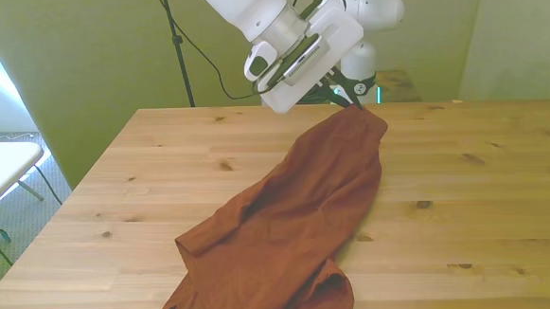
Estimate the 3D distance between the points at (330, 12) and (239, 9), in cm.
14.0
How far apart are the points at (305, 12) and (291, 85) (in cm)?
11.7
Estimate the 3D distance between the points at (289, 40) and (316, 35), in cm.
5.3
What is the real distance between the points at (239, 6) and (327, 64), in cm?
16.6
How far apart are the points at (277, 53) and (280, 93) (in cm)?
7.6
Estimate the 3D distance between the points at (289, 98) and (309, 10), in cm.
14.3
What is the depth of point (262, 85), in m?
0.60
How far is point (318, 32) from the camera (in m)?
0.59
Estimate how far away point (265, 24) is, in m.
0.55
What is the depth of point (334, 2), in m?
0.58
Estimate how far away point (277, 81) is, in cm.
61.6
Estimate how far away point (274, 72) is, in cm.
59.5
